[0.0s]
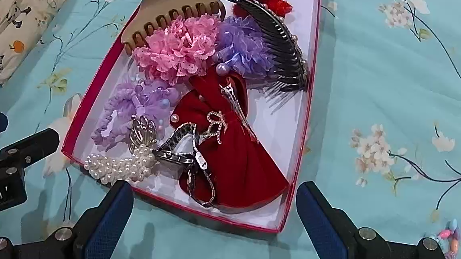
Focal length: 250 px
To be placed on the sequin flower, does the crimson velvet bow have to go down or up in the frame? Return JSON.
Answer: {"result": "up"}
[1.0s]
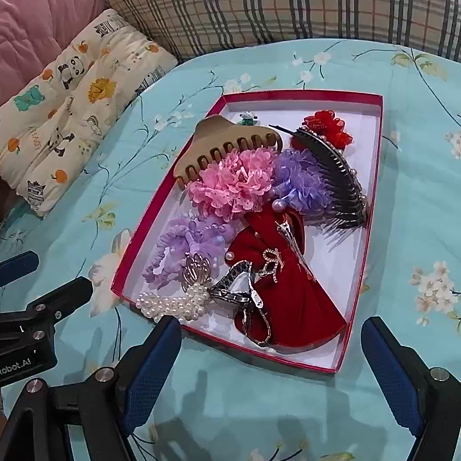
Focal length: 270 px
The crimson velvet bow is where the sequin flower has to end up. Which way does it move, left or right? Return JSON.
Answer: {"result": "right"}
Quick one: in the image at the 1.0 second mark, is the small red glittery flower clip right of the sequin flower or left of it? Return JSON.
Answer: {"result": "right"}
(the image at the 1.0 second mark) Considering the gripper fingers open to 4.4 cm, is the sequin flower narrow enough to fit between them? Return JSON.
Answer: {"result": false}
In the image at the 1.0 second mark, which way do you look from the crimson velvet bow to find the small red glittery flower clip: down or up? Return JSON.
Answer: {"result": "up"}
